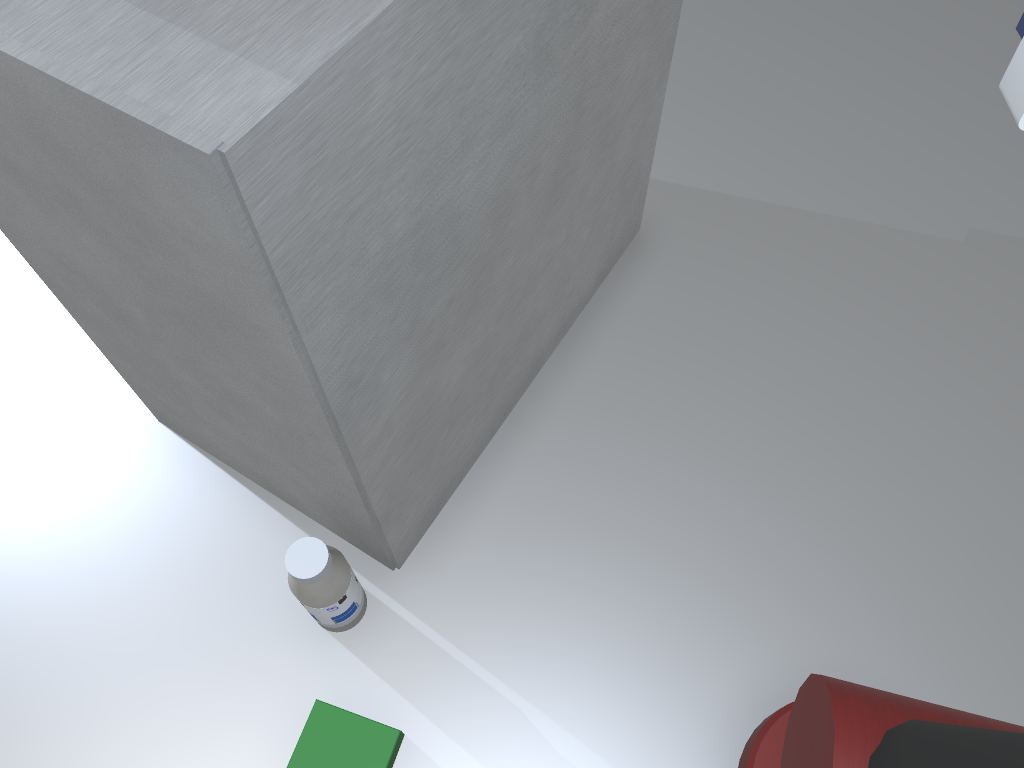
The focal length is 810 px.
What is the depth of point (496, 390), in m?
0.680
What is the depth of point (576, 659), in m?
0.637
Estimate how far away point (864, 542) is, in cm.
68.3
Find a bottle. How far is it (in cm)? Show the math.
Pixel: (325, 584)
Endpoints: (301, 602), (348, 565)
Size in the image = √((348 - 301)² + (602 - 565)²) = 60 px
Real size ≈ 4.1 cm
Distance = focal length × real size / size in the image = 810 × 4.1 / 60 = 55.3 cm
